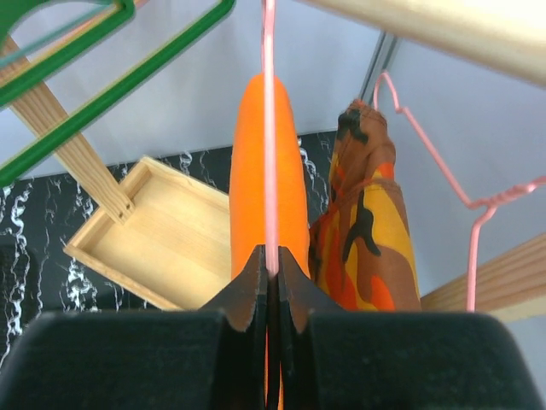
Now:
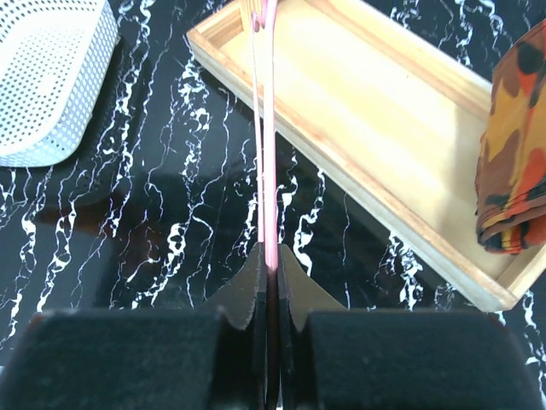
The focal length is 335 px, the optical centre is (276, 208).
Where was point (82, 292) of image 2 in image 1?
out of view
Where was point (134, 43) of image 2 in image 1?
[13, 258]
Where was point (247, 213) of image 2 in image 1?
hidden
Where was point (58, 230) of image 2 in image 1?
out of view
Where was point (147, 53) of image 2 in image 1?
[28, 264]
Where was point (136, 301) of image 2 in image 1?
out of view
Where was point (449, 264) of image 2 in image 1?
hidden
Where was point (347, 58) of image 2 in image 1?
[207, 228]
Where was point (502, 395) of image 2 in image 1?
on the gripper
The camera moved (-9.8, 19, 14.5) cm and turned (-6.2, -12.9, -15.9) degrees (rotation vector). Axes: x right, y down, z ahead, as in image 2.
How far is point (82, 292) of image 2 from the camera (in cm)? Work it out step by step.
Match in image 1: out of view, so can't triangulate
Depth by eye ≈ 43.2 cm
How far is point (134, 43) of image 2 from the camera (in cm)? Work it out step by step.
Match in image 1: (13, 258)
Lens distortion: small
Corrected for the turn = (13, 258) rotated by (6.2, 12.9, 15.9) degrees = (119, 163)
Disparity in y = 163 − 43 = 120 px
Pixels from centre = 163 − 208 = -45 px
Depth = (focal length × move down − pixels from centre × move ahead) ÷ disparity = (335 × 19 − (-45) × 14.5) ÷ 120 = (6365 − (-652.5)) ÷ 120 = 7017.5 ÷ 120 = 58.5 cm
